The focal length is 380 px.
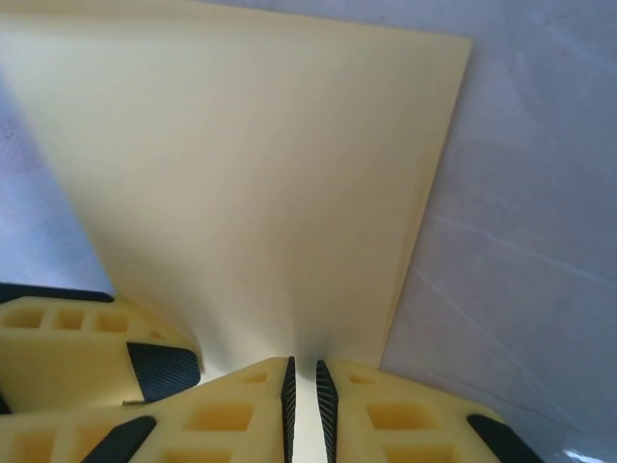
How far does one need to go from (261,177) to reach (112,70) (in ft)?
0.149

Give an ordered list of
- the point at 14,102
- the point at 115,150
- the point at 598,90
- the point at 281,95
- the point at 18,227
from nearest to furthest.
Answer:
the point at 598,90 < the point at 281,95 < the point at 115,150 < the point at 14,102 < the point at 18,227

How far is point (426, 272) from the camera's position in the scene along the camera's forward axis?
66 mm

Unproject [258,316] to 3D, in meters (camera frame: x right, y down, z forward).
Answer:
(-0.011, 0.021, 0.096)

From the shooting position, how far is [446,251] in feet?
0.204

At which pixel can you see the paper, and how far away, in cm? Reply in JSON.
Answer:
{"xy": [251, 174], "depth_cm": 7.7}

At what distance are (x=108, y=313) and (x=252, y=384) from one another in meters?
0.072

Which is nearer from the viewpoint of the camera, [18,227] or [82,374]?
[82,374]

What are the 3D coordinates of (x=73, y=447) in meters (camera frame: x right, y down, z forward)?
(-0.049, 0.046, 0.080)

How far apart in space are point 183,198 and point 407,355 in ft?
0.203

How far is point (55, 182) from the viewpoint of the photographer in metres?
0.132

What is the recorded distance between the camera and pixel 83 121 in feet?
0.333

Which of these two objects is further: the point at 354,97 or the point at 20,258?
the point at 20,258

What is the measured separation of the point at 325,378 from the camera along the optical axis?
82 millimetres

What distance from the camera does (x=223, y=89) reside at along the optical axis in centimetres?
7.1

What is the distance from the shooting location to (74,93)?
0.322ft

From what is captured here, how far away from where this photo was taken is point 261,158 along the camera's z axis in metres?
0.074

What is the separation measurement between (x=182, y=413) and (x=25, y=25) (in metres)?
0.103
